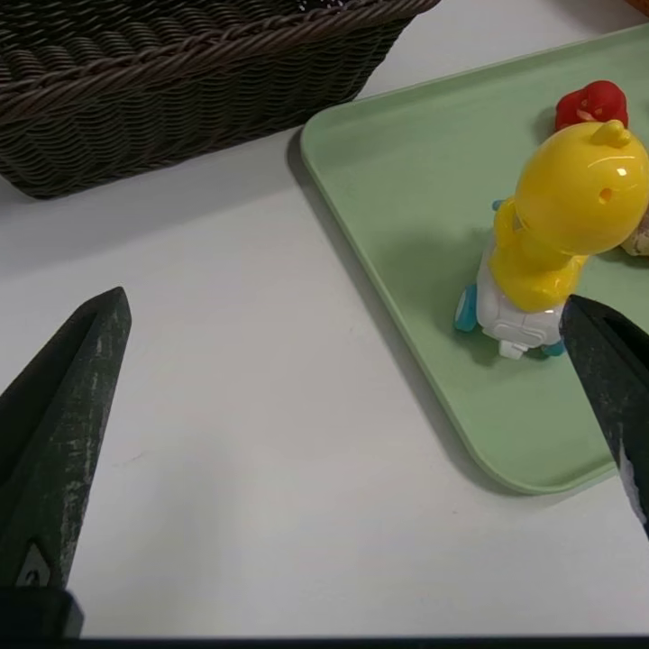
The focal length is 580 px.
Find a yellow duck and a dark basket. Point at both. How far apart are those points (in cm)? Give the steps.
Yellow duck: pixel (570, 217), depth ≈ 22.8 cm
Dark basket: pixel (85, 91), depth ≈ 25.9 cm
Difference across the image ≈ 21.2 cm
Depth difference = 25.9 - 22.8 = 3.1 cm
Straight-line distance = √(difference across the image² + depth difference²) = √(21.2² + 3.1²) = 21.4 cm
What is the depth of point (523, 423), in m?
0.29
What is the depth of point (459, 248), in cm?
33.9
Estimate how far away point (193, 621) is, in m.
0.24
